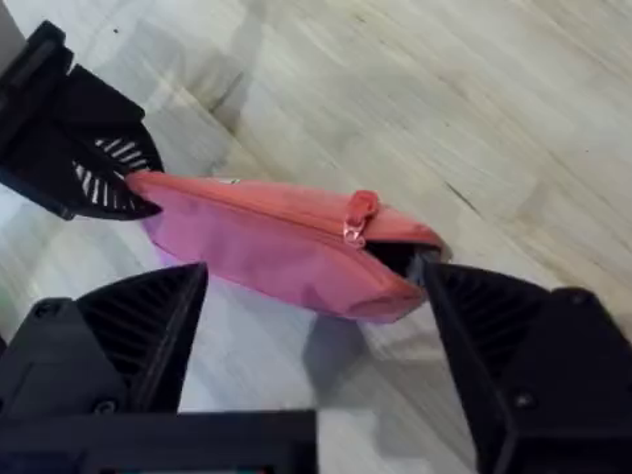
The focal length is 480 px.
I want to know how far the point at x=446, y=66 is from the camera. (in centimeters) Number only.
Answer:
37.9
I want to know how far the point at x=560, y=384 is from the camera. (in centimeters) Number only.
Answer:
11.2
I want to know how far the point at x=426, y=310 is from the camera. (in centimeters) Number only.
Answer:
35.4
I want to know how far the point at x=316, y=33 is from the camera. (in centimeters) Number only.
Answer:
41.2
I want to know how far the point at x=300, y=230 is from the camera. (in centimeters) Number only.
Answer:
29.6
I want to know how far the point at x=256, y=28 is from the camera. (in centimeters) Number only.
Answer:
42.9
